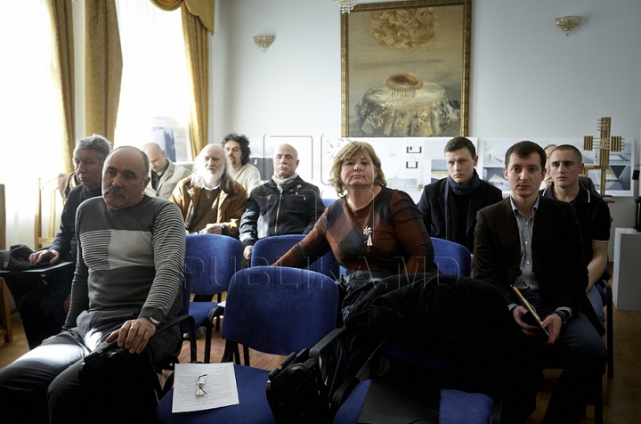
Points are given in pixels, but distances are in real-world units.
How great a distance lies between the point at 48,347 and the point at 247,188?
2.61m

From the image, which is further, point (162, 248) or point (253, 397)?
point (162, 248)

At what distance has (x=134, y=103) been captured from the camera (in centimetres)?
514

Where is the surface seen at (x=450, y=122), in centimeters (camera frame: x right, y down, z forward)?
(167, -115, 615)

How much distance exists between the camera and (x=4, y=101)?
3699 millimetres

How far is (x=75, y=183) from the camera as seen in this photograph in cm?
346

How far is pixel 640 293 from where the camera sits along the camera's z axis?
407 centimetres

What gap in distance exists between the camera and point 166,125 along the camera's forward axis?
575cm

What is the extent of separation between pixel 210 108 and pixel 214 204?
3.33 metres

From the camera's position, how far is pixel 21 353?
3152 mm

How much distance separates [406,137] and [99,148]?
14.5 feet

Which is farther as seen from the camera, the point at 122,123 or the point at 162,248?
the point at 122,123

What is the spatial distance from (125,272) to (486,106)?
526cm

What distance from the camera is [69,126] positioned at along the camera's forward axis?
13.4 ft

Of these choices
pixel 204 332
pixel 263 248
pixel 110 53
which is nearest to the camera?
pixel 263 248

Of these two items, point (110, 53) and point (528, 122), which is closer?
point (110, 53)

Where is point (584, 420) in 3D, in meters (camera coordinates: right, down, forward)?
(1.25, 0.99, 2.26)

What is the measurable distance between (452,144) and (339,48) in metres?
3.81

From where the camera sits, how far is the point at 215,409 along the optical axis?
5.26 ft

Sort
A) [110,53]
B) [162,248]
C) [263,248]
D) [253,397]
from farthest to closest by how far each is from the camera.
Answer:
[110,53]
[263,248]
[162,248]
[253,397]

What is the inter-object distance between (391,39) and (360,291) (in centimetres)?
490

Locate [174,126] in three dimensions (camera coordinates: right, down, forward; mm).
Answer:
(-1801, -1052, 5910)

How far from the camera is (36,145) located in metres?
3.97
